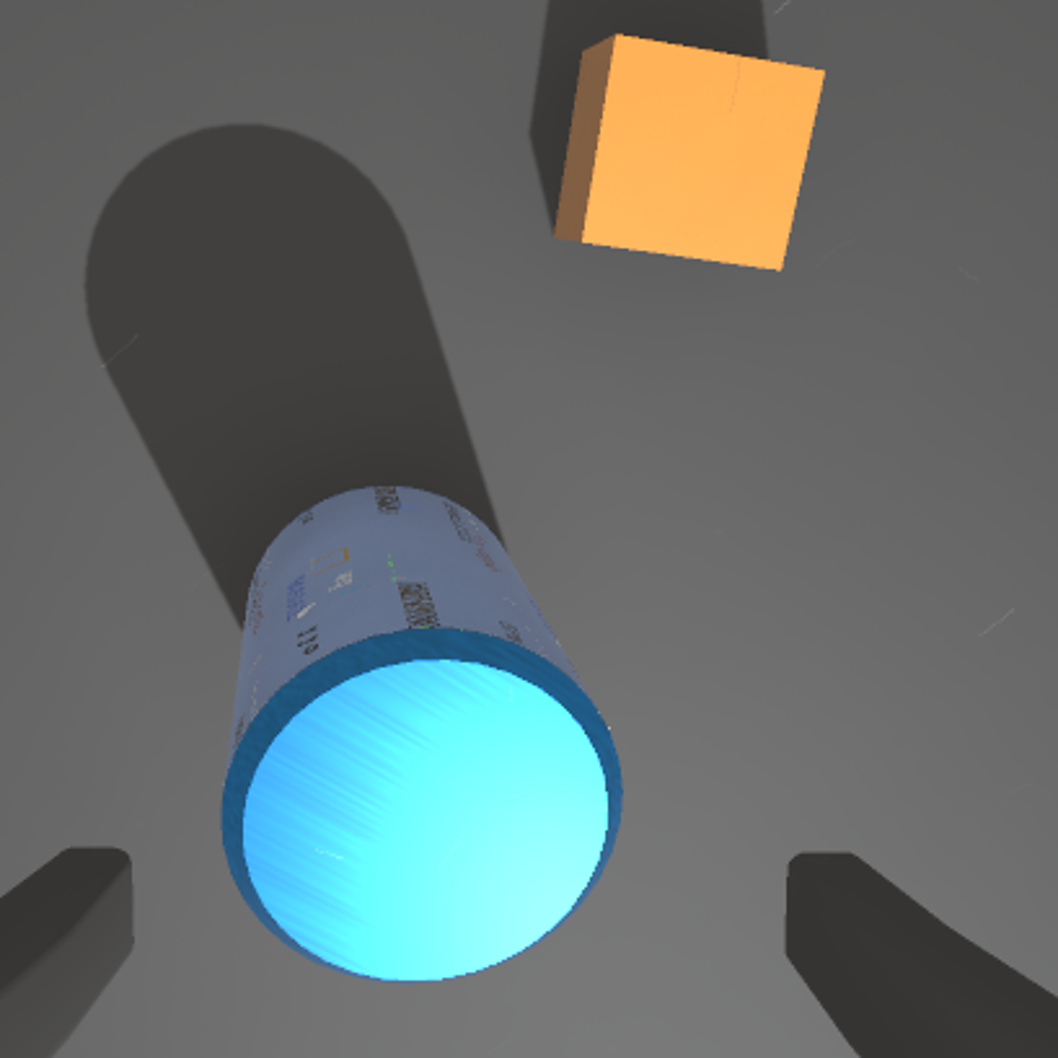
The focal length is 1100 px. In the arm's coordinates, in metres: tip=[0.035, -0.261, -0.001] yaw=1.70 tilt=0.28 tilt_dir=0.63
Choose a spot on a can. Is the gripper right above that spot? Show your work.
Can: pixel (410, 746)
Going straight down, the gripper lands at: (413, 702)
Error right in the picture ≈ 0.000 m
Error up in the picture ≈ -0.008 m
Picture right, in the arm's axes = (cos(yaw), sin(yaw)) = (cos(1.70), sin(1.70)) = (-0.129, 0.992)
Picture up, in the arm's axes = (-sin(yaw), cos(yaw)) = (-0.992, -0.129)
Move = error right × picture right + error up × picture up = 0.000 × (-0.129, 0.992) + (-0.008) × (-0.992, -0.129) = (0.008, 0.001) m
New position = tip + move = (0.035, -0.261) + (0.008, 0.001) = (0.043, -0.260) m
Length of the move = √(0.008² + 0.001²) = 0.008 m
Lined up (within 0.02 m)? 0.008 < 0.02, so yes
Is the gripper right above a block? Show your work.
Block: pixel (686, 151)
Going straight down, the gripper lands at: (413, 702)
Error right in the picture ≈ 0.069 m
Error up in the picture ≈ 0.092 m
Picture right, in the arm's axes = (cos(yaw), sin(yaw)) = (cos(1.70), sin(1.70)) = (-0.129, 0.992)
Picture up, in the arm's axes = (-sin(yaw), cos(yaw)) = (-0.992, -0.129)
Move = error right × picture right + error up × picture up = 0.069 × (-0.129, 0.992) + 0.092 × (-0.992, -0.129) = (-0.100, 0.057) m
New position = tip + move = (0.035, -0.261) + (-0.100, 0.057) = (-0.065, -0.204) m
Length of the move = √((-0.100)² + 0.057²) = 0.115 m
Lined up (within 0.02 m)? 0.115 ≥ 0.02, so no
